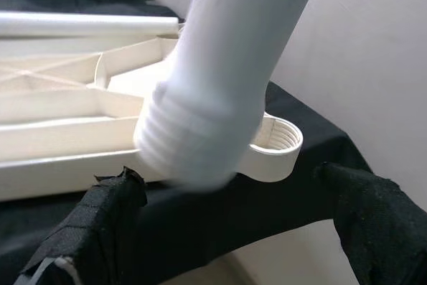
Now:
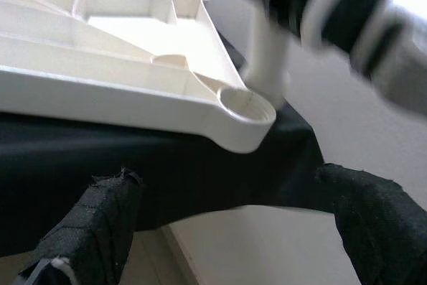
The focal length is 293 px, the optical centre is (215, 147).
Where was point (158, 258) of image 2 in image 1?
out of view
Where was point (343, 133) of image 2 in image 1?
[373, 131]
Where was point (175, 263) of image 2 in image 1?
out of view
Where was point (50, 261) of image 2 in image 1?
on the gripper
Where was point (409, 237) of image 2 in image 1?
on the gripper
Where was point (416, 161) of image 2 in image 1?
out of view
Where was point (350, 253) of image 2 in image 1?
on the gripper
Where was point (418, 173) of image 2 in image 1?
out of view
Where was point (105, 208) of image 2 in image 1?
on the gripper
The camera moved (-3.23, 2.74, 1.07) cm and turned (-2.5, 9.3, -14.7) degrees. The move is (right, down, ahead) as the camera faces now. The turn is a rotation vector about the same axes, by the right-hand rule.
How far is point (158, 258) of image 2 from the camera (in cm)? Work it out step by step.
In image 1: out of view, so can't triangulate
Depth by eye ~ 89.0 cm
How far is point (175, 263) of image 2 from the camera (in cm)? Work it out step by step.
In image 1: out of view, so can't triangulate
Depth by eye ~ 89.5 cm
